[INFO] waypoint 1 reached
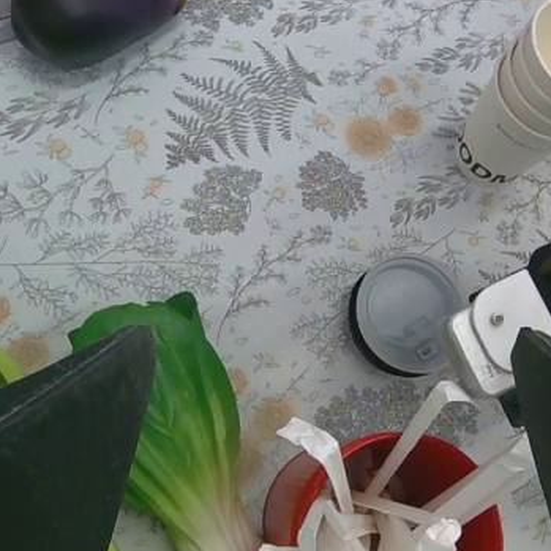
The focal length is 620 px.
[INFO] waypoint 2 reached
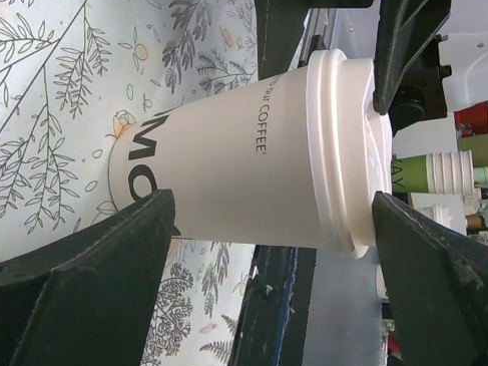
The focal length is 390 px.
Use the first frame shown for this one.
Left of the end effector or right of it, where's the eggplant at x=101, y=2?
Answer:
My answer: left.
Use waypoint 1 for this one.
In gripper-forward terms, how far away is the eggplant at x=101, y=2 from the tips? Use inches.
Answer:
Roughly 14.0 inches ahead of the tips.
